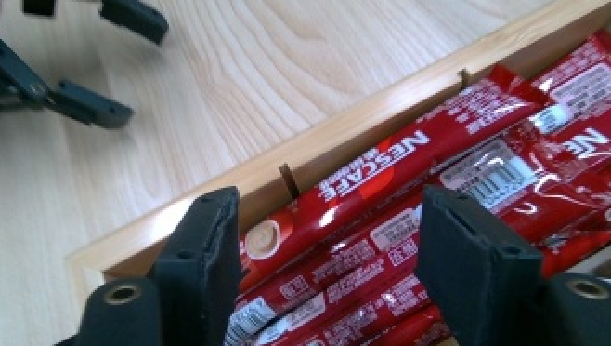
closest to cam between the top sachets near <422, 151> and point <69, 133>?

the top sachets near <422, 151>

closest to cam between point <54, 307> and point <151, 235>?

point <151, 235>

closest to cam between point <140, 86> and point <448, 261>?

point <448, 261>

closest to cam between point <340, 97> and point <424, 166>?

point <424, 166>

